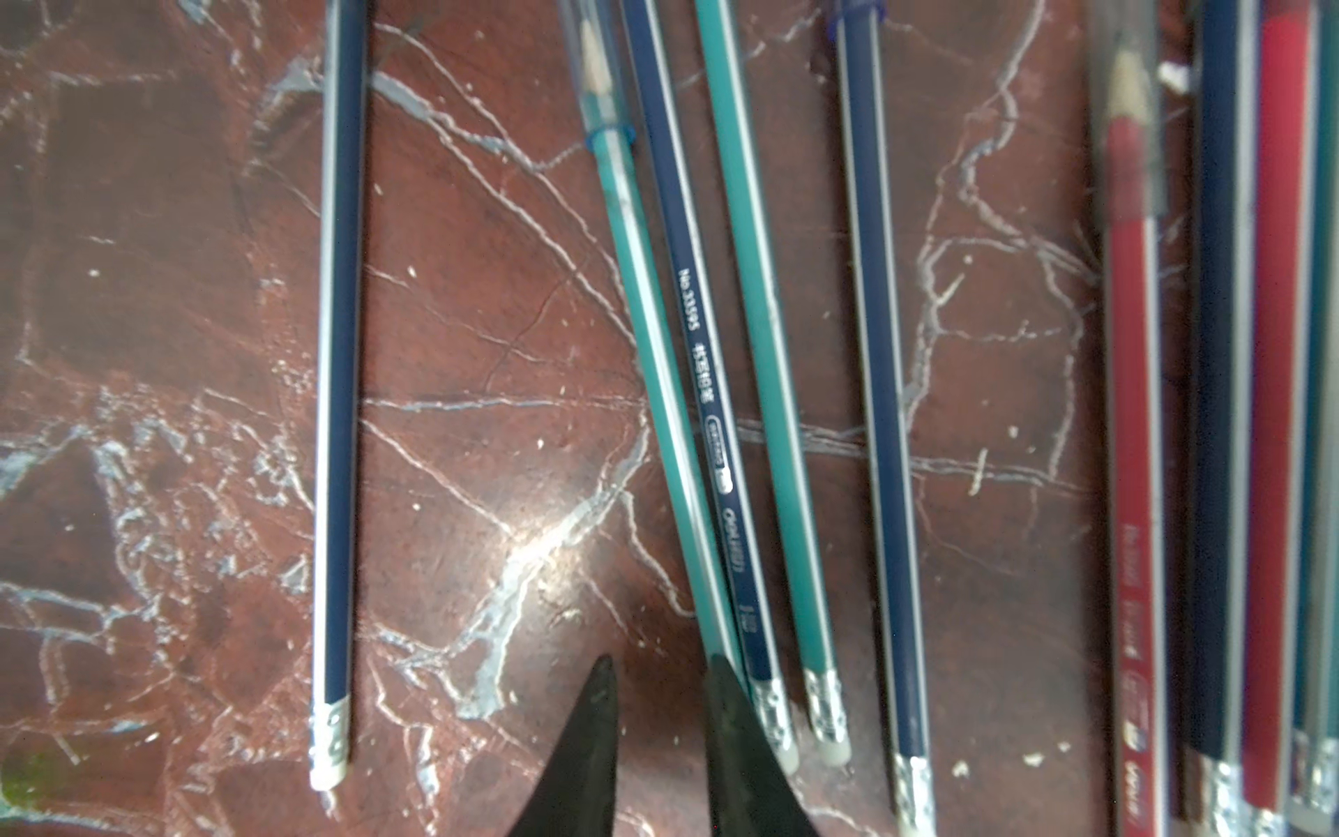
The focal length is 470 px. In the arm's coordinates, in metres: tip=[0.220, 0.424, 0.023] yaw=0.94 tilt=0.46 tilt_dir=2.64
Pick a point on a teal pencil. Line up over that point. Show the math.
Teal pencil: at (664, 406)
Spot straight below the gripper: (664, 655)
Gap right in the image ≈ 0.000 m
Gap up in the image ≈ 0.052 m
Image right, in the arm's axes = (cos(yaw), sin(yaw)) = (cos(0.94), sin(0.94)) = (0.590, 0.808)
Image up, in the arm's axes = (-sin(yaw), cos(yaw)) = (-0.808, 0.590)
Move = gap right × image right + gap up × image up = 0.000 × (0.590, 0.808) + 0.052 × (-0.808, 0.590) = (-0.042, 0.031) m
Goal = tip + move = (0.220, 0.424) + (-0.042, 0.031) = (0.178, 0.455) m
Distance to move = √((-0.042)² + 0.031²) = 0.052 m
Lined up already (within 0.02 m)? 0.052 ≥ 0.02, so no
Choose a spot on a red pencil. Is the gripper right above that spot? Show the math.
Red pencil: at (1135, 363)
Spot straight below the gripper: (664, 655)
Gap right in the image ≈ 0.089 m
Gap up in the image ≈ 0.060 m
Image right, in the arm's axes = (cos(yaw), sin(yaw)) = (cos(0.94), sin(0.94)) = (0.590, 0.808)
Image up, in the arm's axes = (-sin(yaw), cos(yaw)) = (-0.808, 0.590)
Move = gap right × image right + gap up × image up = 0.089 × (0.590, 0.808) + 0.060 × (-0.808, 0.590) = (0.004, 0.107) m
Goal = tip + move = (0.220, 0.424) + (0.004, 0.107) = (0.224, 0.531) m
Distance to move = √(0.004² + 0.107²) = 0.107 m
Lined up (within 0.02 m)? 0.107 ≥ 0.02, so no
